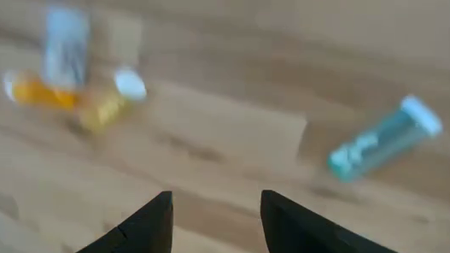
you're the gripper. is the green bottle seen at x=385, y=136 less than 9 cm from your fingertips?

no

